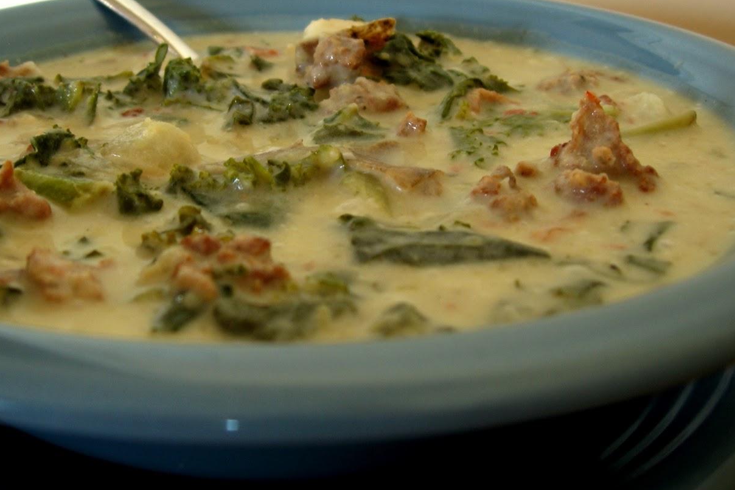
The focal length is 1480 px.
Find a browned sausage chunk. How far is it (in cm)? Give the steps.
Location: (600, 147)
Edge pixels: (571, 123), (653, 189)
Size in the image = sqrt((653 - 571)^2 + (189 - 123)^2) = 105 px
Real size ≈ 2.4 cm
Depth = focal length * real size / size in the image = 1480 * 2.4 / 105 = 33.8 cm
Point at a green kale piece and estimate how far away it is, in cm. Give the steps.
Location: (429, 244)
Edge pixels: (351, 238), (547, 254)
Size in the image = sqrt((547 - 351)^2 + (254 - 238)^2) = 197 px
Real size ≈ 3.9 cm
Depth = focal length * real size / size in the image = 1480 * 3.9 / 197 = 29.3 cm
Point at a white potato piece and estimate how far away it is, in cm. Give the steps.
Location: (152, 147)
Edge pixels: (103, 147), (196, 149)
Size in the image = sqrt((196 - 103)^2 + (149 - 147)^2) = 93 px
Real size ≈ 2.2 cm
Depth = focal length * real size / size in the image = 1480 * 2.2 / 93 = 35.0 cm
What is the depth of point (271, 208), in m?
0.317
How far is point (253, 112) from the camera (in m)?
0.377
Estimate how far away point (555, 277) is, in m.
0.286
